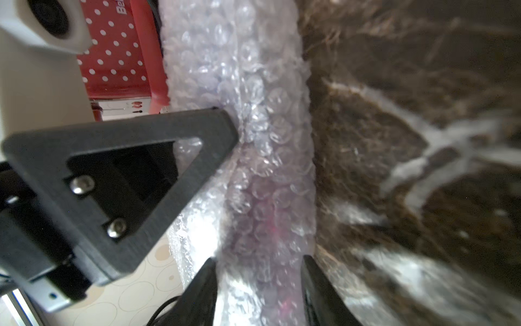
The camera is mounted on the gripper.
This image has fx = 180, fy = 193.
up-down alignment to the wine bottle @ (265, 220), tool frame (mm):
28 up
